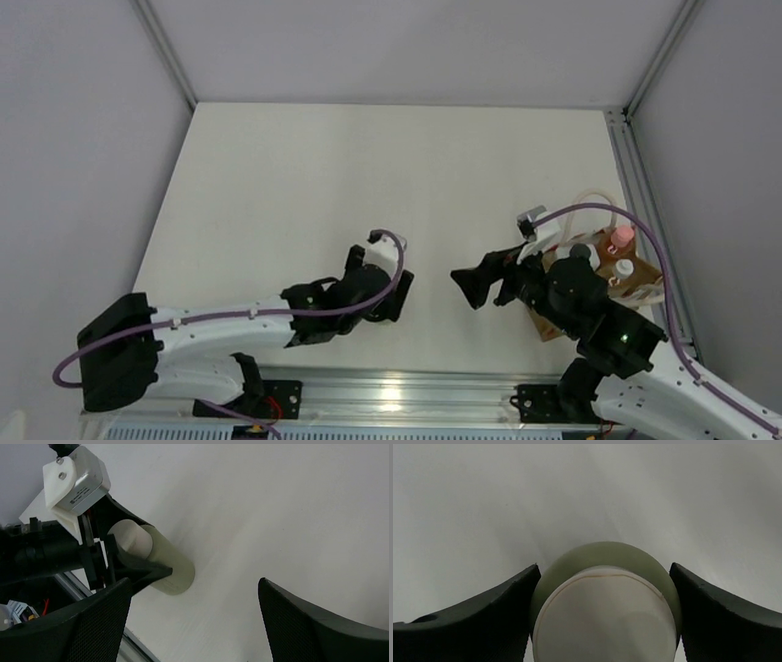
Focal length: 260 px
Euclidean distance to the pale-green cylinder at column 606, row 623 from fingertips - 6.4 centimetres
